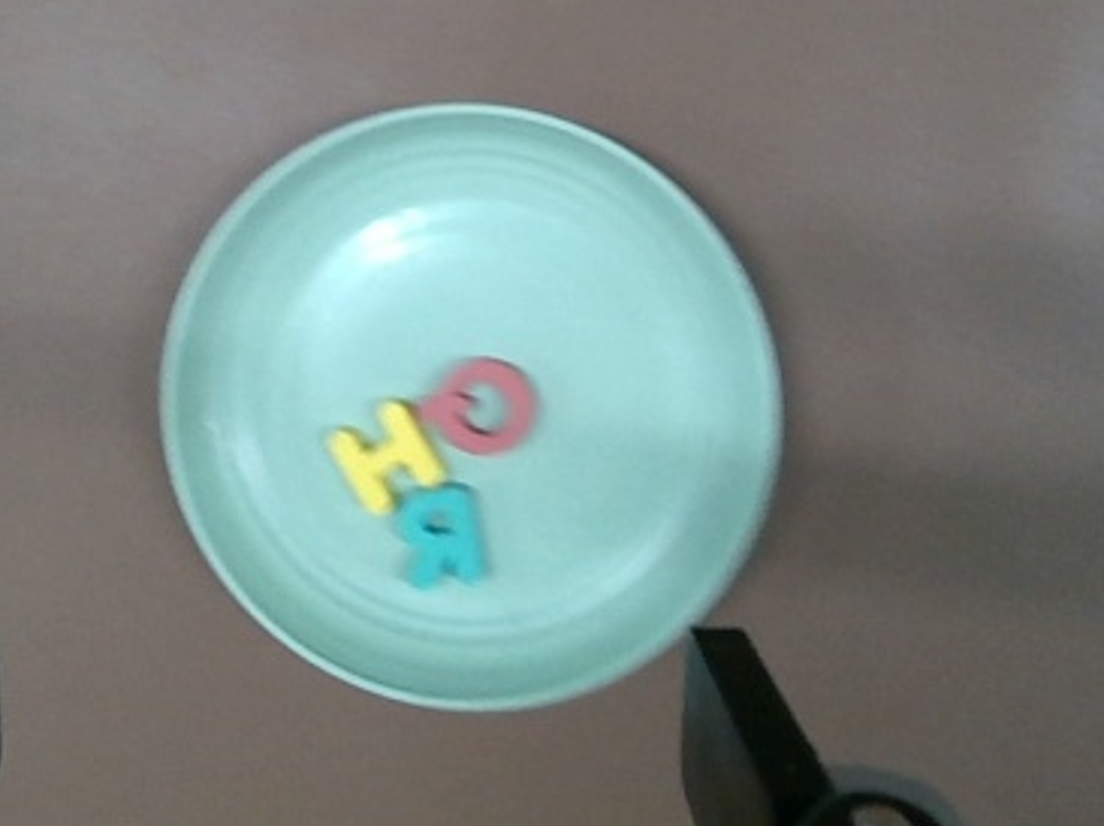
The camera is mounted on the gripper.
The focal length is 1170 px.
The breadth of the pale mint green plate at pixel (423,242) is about 8 inches.
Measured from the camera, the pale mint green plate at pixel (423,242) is 16 inches away.
